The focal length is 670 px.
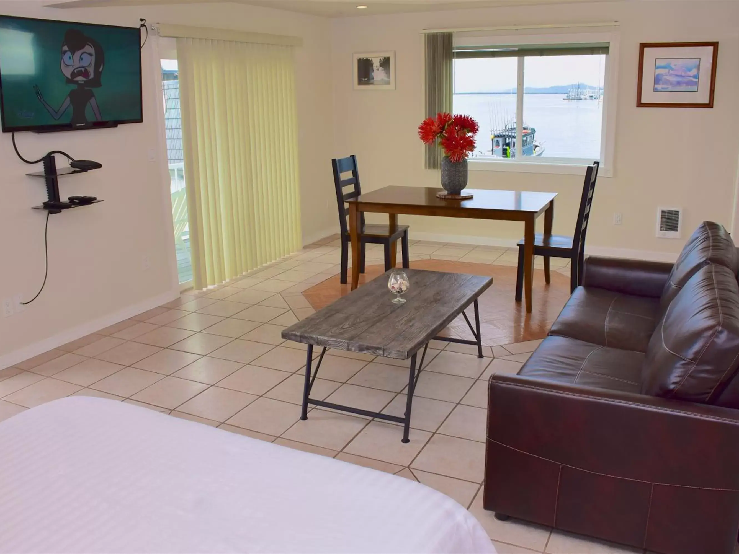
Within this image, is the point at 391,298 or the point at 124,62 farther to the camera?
the point at 124,62

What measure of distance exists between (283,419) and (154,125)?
8.72 ft

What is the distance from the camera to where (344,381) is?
3.67m

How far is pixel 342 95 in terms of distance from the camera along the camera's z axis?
23.2 ft

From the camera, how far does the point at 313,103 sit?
678 centimetres

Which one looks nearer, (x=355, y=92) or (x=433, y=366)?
(x=433, y=366)

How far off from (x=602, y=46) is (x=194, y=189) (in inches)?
147

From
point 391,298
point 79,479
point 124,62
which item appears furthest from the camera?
point 124,62

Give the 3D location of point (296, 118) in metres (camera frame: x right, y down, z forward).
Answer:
(-0.70, -1.53, 6.46)

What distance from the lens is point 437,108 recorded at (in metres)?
6.60

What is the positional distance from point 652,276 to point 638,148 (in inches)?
108

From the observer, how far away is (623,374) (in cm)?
266

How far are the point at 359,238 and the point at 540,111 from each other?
242 centimetres

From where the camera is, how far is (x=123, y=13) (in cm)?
444

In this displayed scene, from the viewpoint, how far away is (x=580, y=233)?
459 cm

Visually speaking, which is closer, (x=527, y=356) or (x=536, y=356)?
(x=536, y=356)

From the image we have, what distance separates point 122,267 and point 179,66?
5.09 feet

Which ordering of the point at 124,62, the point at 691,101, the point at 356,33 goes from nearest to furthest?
the point at 124,62 → the point at 691,101 → the point at 356,33

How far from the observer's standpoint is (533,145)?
648 centimetres

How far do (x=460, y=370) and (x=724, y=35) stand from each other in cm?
379

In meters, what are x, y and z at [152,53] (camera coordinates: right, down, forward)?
(-1.53, -1.58, 4.72)

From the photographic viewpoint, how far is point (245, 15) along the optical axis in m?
5.67

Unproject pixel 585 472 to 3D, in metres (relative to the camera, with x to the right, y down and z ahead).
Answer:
(0.72, 0.65, 2.22)
